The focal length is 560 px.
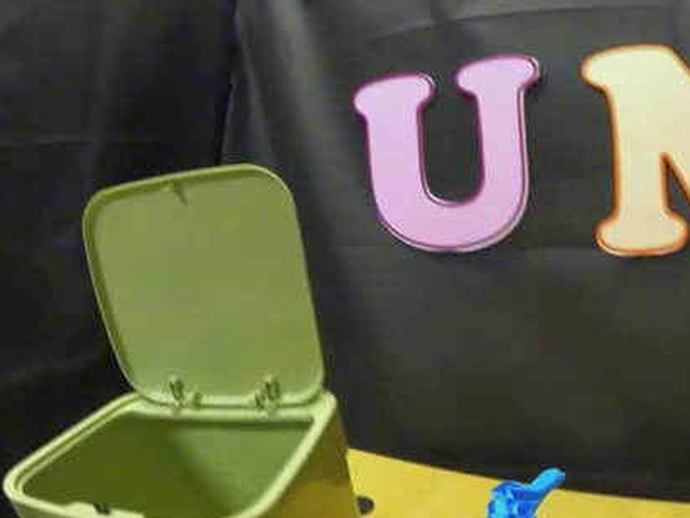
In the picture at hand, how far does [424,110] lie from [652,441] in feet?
2.023

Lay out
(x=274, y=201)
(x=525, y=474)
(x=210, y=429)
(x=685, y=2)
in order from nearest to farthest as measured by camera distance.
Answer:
1. (x=274, y=201)
2. (x=210, y=429)
3. (x=685, y=2)
4. (x=525, y=474)

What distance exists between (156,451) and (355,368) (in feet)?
1.757

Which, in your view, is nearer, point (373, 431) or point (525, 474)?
point (525, 474)

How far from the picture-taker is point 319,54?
0.952m

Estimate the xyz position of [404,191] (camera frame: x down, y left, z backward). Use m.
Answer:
(-0.115, -0.085, -0.819)

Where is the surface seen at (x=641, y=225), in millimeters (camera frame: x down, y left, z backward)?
(-55, -345, -589)

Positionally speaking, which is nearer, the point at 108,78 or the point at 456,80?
the point at 456,80

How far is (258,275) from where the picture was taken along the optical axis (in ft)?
1.183

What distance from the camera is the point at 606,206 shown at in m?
0.619

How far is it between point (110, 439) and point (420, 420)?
56.3cm

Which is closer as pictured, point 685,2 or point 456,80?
point 685,2

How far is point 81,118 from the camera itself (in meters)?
1.006

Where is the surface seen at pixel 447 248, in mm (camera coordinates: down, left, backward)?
(-19, -144, -776)

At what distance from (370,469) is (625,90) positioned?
2.137 ft

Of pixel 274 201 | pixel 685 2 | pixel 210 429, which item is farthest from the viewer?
pixel 685 2

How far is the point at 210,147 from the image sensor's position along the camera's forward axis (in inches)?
44.73

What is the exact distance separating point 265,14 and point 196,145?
1.106ft

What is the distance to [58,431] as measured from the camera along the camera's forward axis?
0.996 metres

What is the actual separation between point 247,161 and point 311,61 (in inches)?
10.17

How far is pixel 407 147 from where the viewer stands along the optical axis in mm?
815

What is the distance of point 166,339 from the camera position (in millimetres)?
393

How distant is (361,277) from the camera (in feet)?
2.906
